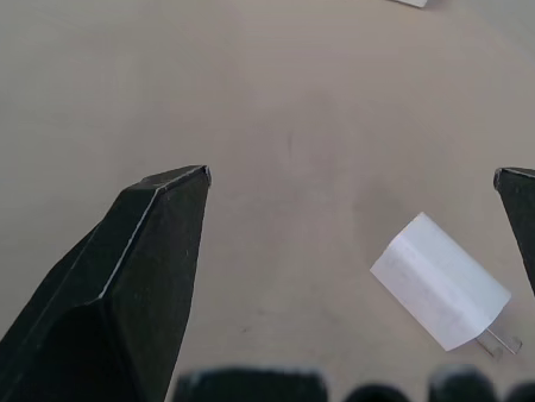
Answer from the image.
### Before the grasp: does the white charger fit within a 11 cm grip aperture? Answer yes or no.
Yes.

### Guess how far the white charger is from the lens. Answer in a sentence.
The white charger sits about 18.8 cm away.

